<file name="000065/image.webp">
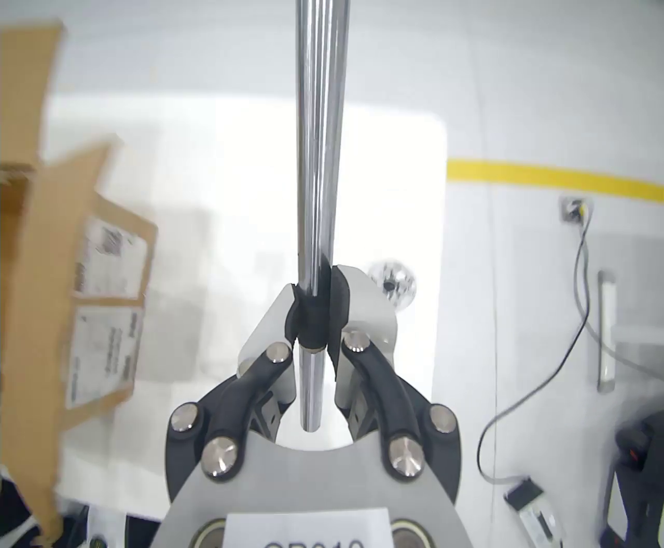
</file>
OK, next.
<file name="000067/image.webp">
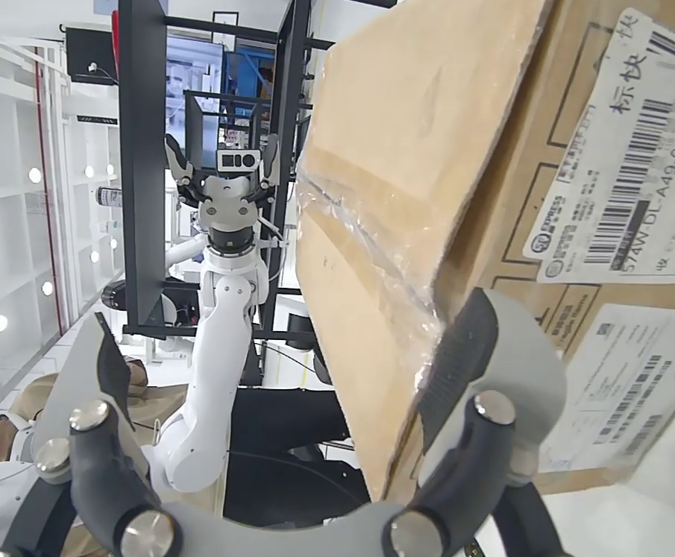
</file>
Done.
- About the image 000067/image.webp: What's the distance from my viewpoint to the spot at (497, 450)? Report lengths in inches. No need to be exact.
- 3 inches
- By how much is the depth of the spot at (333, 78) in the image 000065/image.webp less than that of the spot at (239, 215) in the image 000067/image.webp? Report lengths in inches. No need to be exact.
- 14 inches
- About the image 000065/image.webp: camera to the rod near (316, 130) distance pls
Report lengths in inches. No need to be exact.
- 3 inches
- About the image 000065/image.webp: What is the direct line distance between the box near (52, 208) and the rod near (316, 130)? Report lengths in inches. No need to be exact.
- 8 inches
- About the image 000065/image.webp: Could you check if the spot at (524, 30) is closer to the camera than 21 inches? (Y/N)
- N
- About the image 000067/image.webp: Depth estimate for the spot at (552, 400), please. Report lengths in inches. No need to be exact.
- 3 inches
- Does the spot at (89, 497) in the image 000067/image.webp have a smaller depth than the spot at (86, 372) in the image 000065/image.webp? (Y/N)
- Y
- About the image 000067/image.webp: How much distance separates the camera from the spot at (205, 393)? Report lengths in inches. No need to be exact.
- 21 inches
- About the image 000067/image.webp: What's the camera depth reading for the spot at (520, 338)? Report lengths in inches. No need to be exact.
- 3 inches
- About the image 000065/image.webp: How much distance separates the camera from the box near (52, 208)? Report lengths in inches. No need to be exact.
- 6 inches
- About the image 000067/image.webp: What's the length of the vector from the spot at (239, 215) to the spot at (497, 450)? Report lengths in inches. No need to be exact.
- 16 inches
